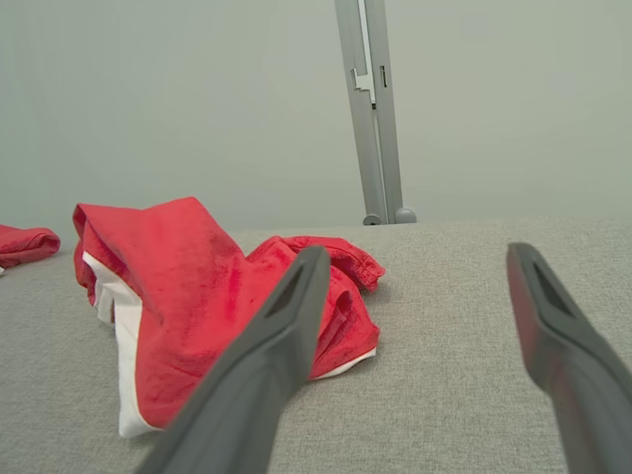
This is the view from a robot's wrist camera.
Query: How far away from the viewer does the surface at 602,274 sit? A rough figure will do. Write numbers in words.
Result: Three hundred thirty-five millimetres
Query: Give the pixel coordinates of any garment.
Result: 183,297
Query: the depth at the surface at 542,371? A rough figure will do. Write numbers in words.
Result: Seventy-nine millimetres
